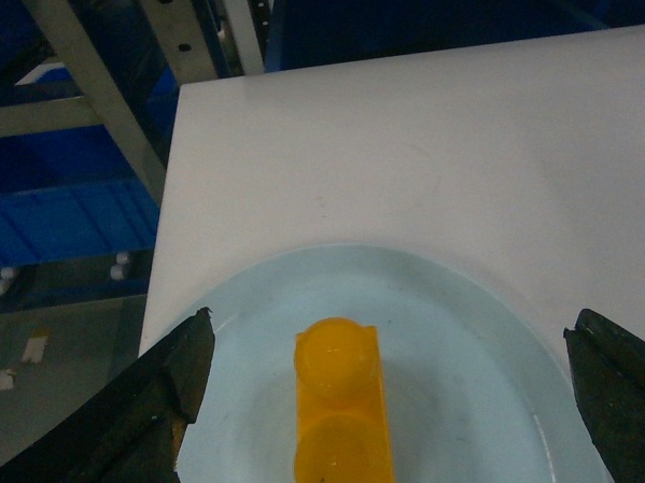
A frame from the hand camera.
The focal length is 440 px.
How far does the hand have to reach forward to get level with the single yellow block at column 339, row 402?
Around 0.015 m.
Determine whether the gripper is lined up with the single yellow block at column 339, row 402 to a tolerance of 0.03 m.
No.
